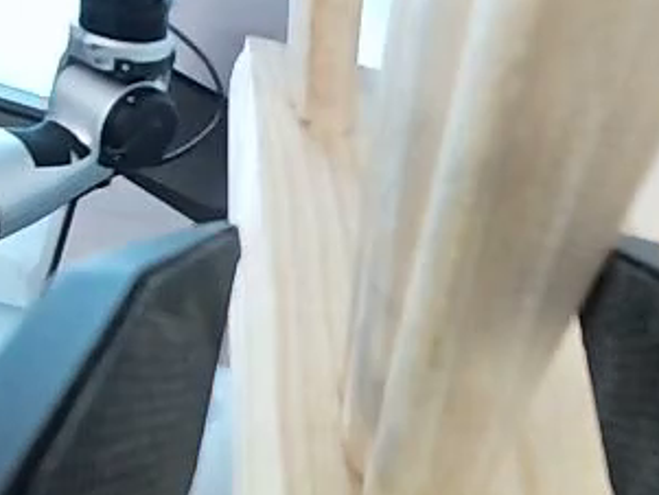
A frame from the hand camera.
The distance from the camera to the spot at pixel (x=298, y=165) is 19.4 centimetres.
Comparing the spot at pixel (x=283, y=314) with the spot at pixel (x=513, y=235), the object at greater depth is the spot at pixel (x=283, y=314).
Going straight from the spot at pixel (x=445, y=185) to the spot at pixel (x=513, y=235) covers 1.0 centimetres.
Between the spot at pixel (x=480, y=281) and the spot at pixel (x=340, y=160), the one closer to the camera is the spot at pixel (x=480, y=281).
